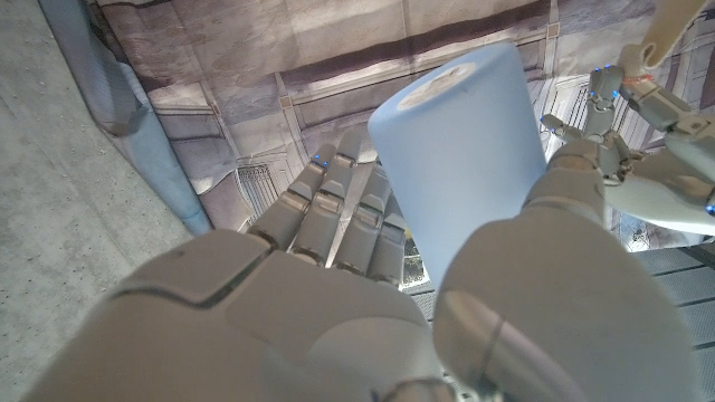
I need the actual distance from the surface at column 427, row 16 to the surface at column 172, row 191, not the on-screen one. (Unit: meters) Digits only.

0.708

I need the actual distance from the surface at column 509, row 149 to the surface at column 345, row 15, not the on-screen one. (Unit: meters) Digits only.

0.562

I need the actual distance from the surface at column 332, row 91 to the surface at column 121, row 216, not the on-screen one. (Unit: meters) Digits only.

0.523

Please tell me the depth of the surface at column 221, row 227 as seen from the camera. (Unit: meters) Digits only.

0.720

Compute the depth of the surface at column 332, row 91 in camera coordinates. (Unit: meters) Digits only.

0.581

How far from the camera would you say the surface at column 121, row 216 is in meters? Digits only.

0.532

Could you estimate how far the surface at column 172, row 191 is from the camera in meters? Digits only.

0.623

